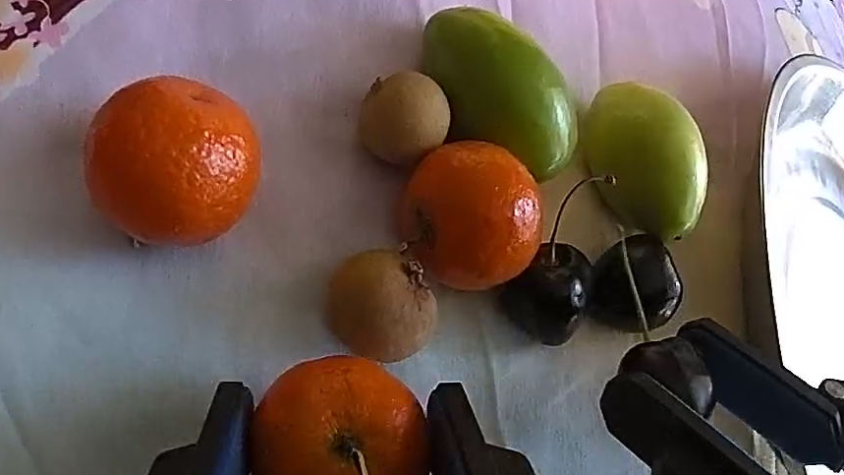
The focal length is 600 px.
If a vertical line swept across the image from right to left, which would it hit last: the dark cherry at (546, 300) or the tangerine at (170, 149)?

the tangerine

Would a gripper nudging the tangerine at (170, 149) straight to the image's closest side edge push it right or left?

left

